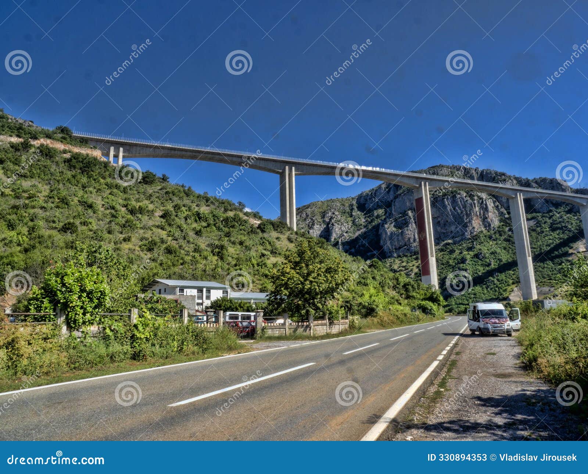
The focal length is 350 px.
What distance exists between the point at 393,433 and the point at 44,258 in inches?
1402

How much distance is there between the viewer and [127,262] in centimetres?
3453

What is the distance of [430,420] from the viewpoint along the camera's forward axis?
5043 mm

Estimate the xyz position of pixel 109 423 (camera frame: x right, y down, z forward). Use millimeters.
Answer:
(-2574, 2605, 4918)

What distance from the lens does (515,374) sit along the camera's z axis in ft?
28.6

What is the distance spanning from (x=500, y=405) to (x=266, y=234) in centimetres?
5626

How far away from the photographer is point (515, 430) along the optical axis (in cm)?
454

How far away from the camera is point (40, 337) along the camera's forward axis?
9.90 meters

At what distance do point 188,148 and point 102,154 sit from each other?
16.1m

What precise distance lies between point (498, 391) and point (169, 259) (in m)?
40.8

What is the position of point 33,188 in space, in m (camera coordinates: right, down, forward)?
(-33.81, -6.27, 45.75)

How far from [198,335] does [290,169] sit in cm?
6031

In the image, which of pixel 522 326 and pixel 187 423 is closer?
pixel 187 423

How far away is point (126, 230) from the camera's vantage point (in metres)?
45.4

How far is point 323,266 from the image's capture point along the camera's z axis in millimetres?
25078

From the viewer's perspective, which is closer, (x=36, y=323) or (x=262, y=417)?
(x=262, y=417)

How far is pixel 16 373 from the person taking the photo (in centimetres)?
860

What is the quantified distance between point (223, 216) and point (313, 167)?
911 inches

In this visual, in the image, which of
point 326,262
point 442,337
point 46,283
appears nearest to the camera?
point 46,283

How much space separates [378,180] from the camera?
77812mm

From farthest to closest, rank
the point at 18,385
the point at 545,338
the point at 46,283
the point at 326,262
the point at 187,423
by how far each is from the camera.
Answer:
1. the point at 326,262
2. the point at 46,283
3. the point at 545,338
4. the point at 18,385
5. the point at 187,423

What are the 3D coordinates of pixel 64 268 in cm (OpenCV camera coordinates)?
(-763, 105, 1173)

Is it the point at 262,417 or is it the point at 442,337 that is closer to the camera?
the point at 262,417
